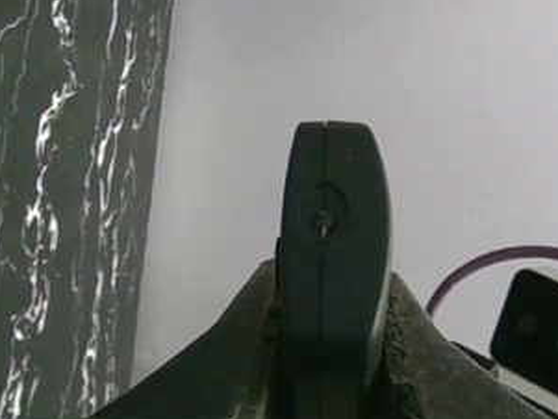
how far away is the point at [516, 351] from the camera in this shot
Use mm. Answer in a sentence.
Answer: I'd say 310 millimeters.
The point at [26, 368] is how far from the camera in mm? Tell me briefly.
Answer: Around 536 millimeters.
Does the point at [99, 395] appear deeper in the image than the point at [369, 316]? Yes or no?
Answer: Yes
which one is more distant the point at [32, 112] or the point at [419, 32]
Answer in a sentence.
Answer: The farther one is the point at [419, 32].
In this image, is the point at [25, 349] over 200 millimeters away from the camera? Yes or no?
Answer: Yes
